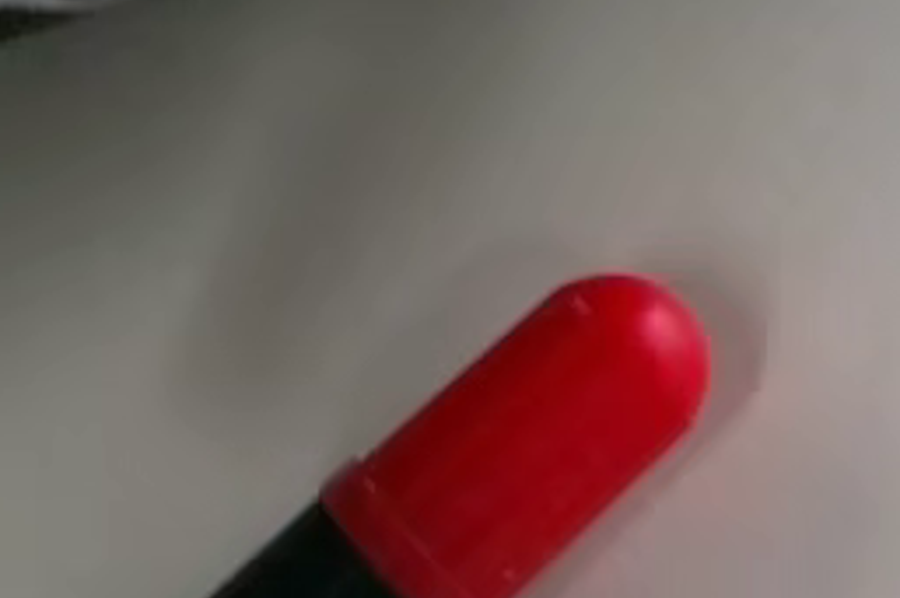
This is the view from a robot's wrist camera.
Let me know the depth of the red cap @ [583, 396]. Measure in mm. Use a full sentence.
The distance between the lens and the red cap @ [583, 396] is 115 mm.

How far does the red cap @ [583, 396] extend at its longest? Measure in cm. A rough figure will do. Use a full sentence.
The actual length of the red cap @ [583, 396] is close to 3 cm.

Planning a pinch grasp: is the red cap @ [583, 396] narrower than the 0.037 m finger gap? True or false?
true

